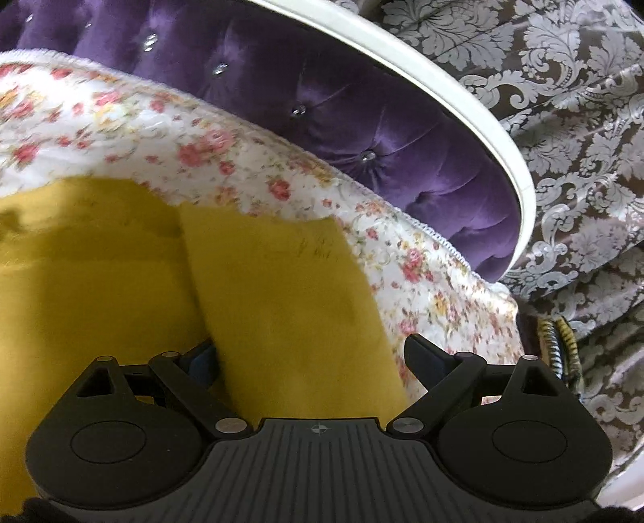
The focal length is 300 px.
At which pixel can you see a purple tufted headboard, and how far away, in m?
(362,121), 0.291 m

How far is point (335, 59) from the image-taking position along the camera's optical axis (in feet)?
0.82

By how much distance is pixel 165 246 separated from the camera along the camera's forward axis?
151 millimetres

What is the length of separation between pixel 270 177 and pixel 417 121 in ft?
0.58

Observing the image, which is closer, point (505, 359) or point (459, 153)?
point (459, 153)

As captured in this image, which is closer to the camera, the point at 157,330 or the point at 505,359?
the point at 157,330

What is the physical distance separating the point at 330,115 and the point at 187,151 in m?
0.15

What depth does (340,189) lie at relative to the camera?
30.6cm

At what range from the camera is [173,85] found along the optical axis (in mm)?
248

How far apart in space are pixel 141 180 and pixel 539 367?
0.23m

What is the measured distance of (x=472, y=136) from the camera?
0.32 metres

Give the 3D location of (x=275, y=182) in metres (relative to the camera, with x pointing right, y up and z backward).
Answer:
(-0.038, 0.077, -0.261)

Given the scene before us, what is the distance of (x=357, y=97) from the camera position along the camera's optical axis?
274 millimetres

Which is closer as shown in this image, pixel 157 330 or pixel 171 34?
pixel 157 330

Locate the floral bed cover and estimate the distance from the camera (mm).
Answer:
(427,282), 327 mm

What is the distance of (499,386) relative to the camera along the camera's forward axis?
0.08 meters

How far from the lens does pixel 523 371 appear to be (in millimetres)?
73

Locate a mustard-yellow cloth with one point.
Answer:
(274,298)

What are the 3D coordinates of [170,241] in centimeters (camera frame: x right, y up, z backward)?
(-8.4, 1.6, -15.6)

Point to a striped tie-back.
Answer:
(560, 346)

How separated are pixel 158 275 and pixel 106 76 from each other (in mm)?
224
